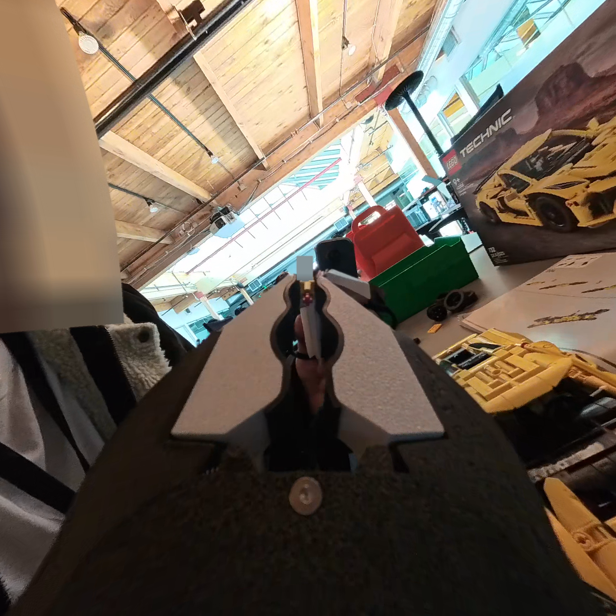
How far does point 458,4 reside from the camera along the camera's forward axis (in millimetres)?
3223

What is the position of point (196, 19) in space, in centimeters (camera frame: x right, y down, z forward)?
(-89.8, -232.8, 221.4)

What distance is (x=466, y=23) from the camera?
405.6cm

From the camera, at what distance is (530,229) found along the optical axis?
0.460 m

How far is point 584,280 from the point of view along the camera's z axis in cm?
34.2

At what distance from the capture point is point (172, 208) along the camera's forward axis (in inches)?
195.89

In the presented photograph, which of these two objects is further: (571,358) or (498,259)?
(498,259)

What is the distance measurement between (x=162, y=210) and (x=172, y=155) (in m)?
1.299

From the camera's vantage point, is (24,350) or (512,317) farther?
(512,317)

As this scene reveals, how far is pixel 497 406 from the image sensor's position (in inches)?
6.70

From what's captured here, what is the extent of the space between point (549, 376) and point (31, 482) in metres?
0.380

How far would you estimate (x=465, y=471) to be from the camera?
5.6cm

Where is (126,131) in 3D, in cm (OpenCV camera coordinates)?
(-203.0, -198.7, 309.1)

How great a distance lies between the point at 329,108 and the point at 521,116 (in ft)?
17.350

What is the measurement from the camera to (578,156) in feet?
1.140

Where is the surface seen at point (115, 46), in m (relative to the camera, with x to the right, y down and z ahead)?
(-1.628, -2.211, 2.330)

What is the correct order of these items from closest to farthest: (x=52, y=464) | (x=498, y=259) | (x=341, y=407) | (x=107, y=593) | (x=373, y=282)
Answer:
(x=107, y=593)
(x=341, y=407)
(x=52, y=464)
(x=498, y=259)
(x=373, y=282)

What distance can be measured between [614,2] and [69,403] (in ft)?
2.166

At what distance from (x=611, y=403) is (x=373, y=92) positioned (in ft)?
20.563

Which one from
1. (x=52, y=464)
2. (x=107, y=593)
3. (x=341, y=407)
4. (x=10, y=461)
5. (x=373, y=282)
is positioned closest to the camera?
(x=107, y=593)

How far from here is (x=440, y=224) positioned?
0.959 m

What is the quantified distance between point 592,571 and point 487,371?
117mm

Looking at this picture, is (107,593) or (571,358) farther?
(571,358)
